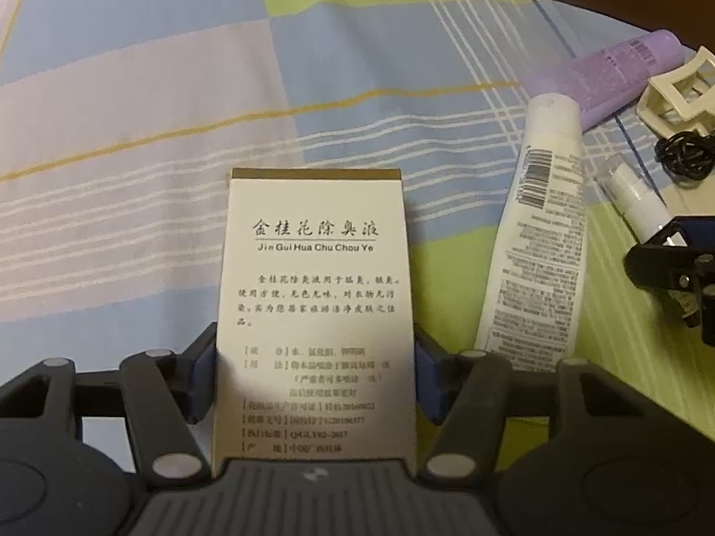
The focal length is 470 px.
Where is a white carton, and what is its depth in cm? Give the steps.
Location: (319, 272)
Edge pixels: (218, 315), (412, 318)
Span in the image = sqrt((412 - 218)^2 + (318 - 315)^2) = 194 px
Physical span ≈ 5.6 cm
Distance from the camera = focal length * physical span / span in the image = 470 * 5.6 / 194 = 13.6 cm
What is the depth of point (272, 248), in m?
0.140
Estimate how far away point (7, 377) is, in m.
0.160
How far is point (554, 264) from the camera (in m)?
0.170
